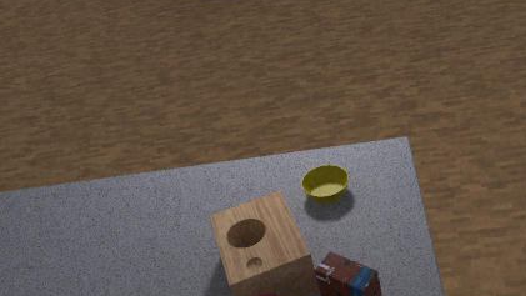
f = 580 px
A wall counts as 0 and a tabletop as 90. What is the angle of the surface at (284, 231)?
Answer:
90 deg
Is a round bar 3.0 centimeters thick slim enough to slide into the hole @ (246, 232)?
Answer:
Yes
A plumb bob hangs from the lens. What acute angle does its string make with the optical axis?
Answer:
54 deg
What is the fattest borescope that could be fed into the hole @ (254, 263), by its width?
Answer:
1.8 centimeters
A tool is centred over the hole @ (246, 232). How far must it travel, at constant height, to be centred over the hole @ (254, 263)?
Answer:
4.9 centimeters
